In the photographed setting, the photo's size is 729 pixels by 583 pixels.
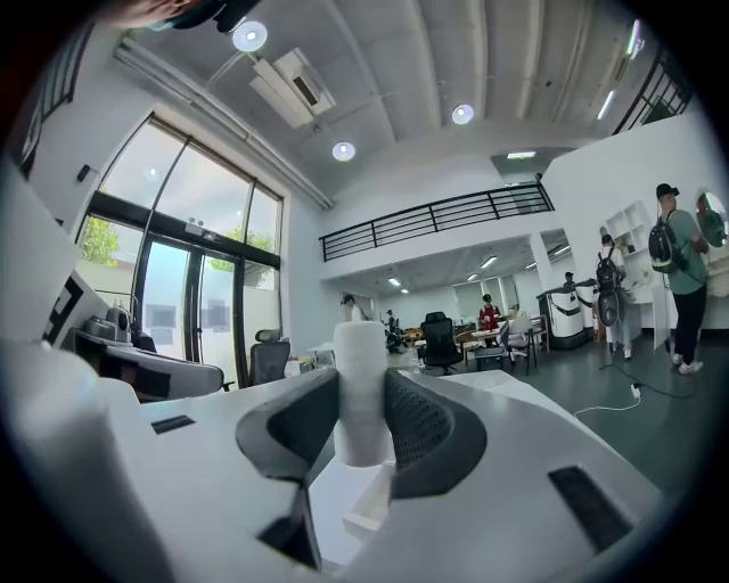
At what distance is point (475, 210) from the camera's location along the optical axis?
3.409 meters

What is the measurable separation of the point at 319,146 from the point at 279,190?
67.30 inches

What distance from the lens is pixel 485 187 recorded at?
131.70 inches

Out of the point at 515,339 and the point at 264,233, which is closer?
the point at 515,339

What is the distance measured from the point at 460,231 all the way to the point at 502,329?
231.5 centimetres

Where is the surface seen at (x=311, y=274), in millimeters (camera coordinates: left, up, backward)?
(1342, 342, -4168)

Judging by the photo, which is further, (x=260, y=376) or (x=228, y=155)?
(x=228, y=155)

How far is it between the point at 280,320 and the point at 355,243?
2646 mm

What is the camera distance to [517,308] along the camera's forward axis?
221.59 inches

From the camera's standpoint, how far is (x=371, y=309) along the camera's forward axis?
25.080 feet

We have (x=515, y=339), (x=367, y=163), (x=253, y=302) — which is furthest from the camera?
(x=367, y=163)

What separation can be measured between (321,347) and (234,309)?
1.646 m

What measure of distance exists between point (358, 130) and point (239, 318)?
5199 mm

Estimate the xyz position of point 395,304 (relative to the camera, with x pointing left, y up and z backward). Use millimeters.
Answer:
(-1361, -713, -7608)

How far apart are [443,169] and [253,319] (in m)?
5.620

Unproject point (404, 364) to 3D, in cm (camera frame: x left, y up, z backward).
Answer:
(-91.2, -176.4, -373.3)

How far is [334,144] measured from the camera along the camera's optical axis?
151.09 inches

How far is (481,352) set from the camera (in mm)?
2139

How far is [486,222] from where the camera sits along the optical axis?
3117 millimetres

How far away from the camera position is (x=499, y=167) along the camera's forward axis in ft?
13.699

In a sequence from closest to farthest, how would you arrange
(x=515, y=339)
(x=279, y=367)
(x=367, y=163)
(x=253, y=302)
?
(x=279, y=367) → (x=515, y=339) → (x=253, y=302) → (x=367, y=163)

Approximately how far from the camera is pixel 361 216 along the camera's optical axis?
4.467m

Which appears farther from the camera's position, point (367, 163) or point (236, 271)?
point (367, 163)
